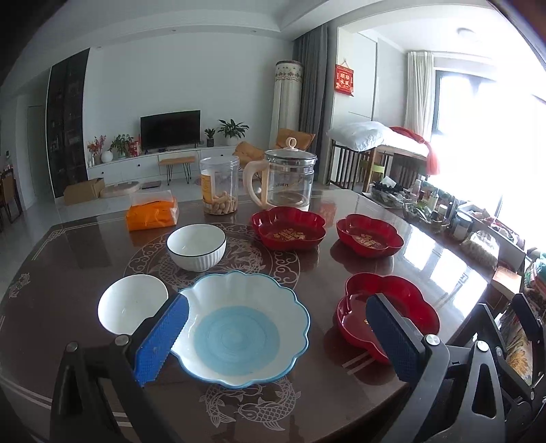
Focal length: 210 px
[request] Point (135, 89) nearer to the lens than point (179, 312)? Write 1 for yes and 0 for no.
[reply] 0
[request] Which is nearer to us in this shot, point (338, 154) or point (183, 386)? Reply in plain English.
[reply] Point (183, 386) sits closer.
[request] Which is closest to the camera between point (429, 323) and point (170, 77)? Reply in plain English.
[reply] Point (429, 323) is the nearer one.
[request] please estimate depth for point (110, 316)
Reply in plain English.
[reply] Roughly 21.1 cm from the viewpoint.
[request] From point (135, 89), how far is point (338, 154)? Reply in plain English.
[reply] About 294.5 cm, straight-line.
[request] how far is point (429, 323) from point (170, 77) in real life
Reply in plain English.
[reply] Estimated: 336.4 cm.
